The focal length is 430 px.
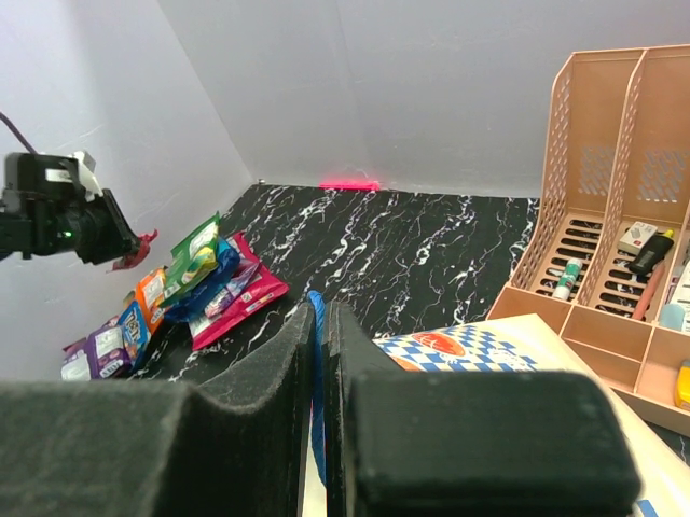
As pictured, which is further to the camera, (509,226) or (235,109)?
(235,109)

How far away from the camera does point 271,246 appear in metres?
0.914

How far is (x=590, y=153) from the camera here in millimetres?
614

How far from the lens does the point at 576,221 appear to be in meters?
0.684

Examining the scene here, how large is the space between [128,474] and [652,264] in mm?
703

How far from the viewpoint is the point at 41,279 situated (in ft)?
2.556

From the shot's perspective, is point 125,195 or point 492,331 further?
point 125,195

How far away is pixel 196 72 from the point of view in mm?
984

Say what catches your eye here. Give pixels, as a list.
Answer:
- red-orange emblem (438, 345)

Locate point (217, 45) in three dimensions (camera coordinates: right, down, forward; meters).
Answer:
(-0.277, -0.467, 0.905)

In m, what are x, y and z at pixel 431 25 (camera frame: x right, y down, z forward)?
(0.139, -0.382, 0.677)

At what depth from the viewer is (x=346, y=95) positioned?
84.3 centimetres

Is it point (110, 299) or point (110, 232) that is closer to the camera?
point (110, 232)

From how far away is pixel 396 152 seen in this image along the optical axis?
2.885 feet

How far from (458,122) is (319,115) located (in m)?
0.303

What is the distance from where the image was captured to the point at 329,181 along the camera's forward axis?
1.032 m

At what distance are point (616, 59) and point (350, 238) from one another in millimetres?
506

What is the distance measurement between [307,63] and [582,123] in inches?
20.33
